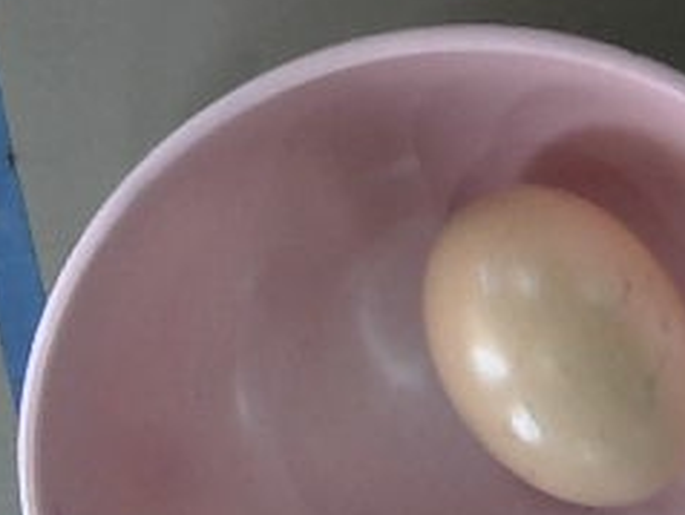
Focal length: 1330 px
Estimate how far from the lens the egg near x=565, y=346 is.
21.2 centimetres
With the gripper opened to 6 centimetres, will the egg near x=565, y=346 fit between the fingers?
yep
